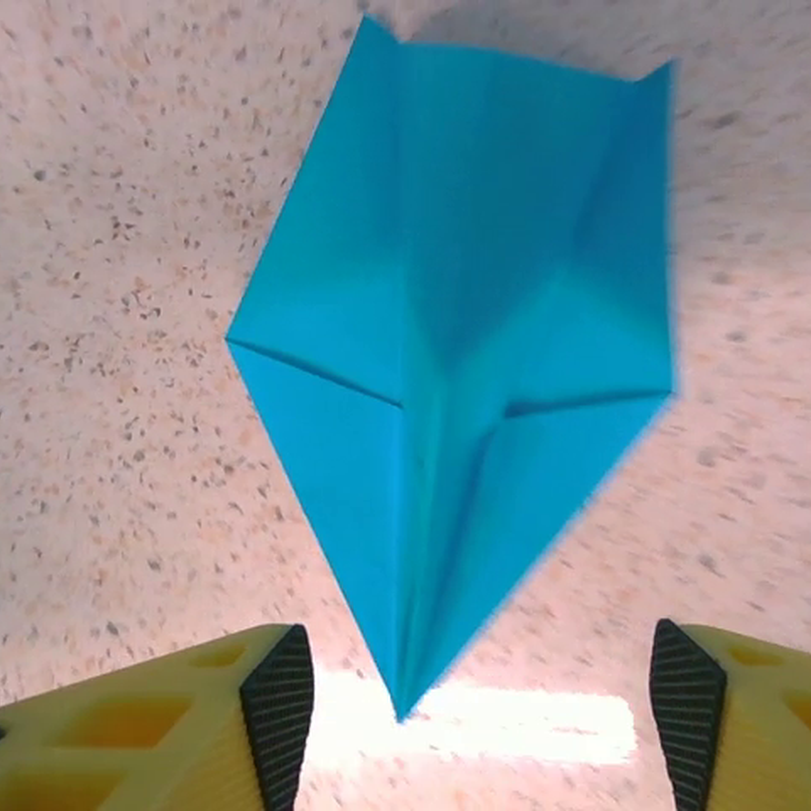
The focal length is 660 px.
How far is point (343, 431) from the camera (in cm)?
19.0
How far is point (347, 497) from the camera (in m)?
0.192
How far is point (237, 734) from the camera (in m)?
0.067
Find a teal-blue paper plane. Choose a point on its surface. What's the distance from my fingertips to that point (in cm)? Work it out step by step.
Where the fingertips would meet: pixel (483, 657), depth ≈ 9.3 cm
Teal-blue paper plane: pixel (455, 372), depth ≈ 18.4 cm
Ahead = object depth - fingertip depth = 18.4 - 9.3 = 9.1 cm
Right of the fingertips ≈ -0.7 cm
Down from the fingertips ≈ -4.6 cm
Straight-line distance = √(ahead² + right² + down²) = √(9.1² + (-0.7)² + (-4.6)²) = 10.2 cm
